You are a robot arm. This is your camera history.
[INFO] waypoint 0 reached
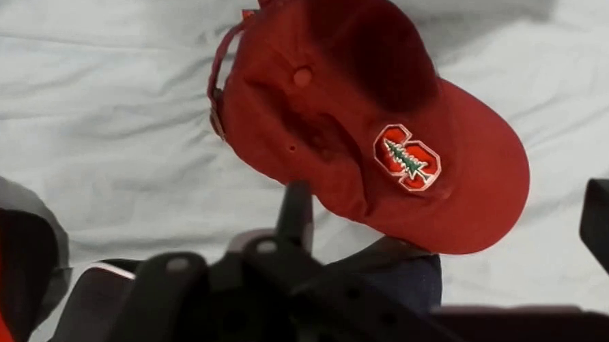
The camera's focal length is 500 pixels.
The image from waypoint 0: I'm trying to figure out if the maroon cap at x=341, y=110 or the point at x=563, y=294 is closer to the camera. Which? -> the maroon cap at x=341, y=110
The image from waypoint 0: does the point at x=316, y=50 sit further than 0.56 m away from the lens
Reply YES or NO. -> NO
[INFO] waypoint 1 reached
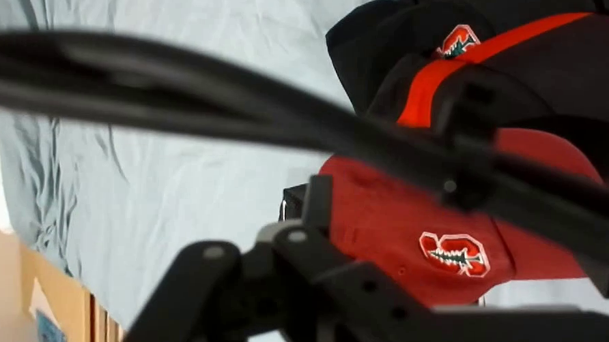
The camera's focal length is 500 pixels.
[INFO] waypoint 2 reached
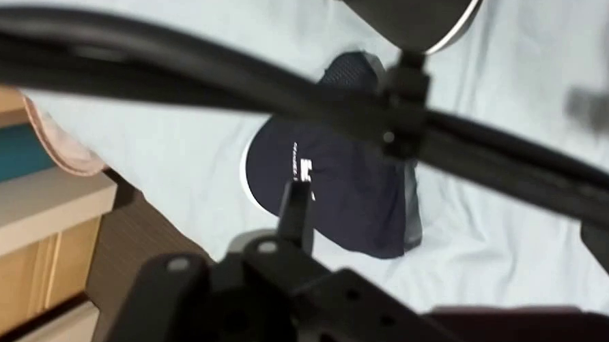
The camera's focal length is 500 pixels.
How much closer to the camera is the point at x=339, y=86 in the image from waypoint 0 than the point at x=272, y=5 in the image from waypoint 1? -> 0.263 m
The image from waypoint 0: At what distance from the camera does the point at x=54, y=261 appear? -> 0.466 m
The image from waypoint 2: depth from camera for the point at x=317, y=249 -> 0.596 m
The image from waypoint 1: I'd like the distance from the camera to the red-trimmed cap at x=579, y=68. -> 0.317 m
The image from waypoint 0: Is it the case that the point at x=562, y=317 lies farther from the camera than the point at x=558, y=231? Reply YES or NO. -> NO
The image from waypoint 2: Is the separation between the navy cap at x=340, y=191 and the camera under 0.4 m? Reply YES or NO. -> NO
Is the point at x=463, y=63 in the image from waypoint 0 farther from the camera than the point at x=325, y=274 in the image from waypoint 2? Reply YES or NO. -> YES
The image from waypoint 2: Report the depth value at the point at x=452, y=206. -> 0.480 m
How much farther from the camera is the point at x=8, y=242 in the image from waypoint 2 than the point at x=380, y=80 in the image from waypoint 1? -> 1.360 m
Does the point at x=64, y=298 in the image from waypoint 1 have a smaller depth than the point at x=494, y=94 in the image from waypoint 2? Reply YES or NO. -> NO
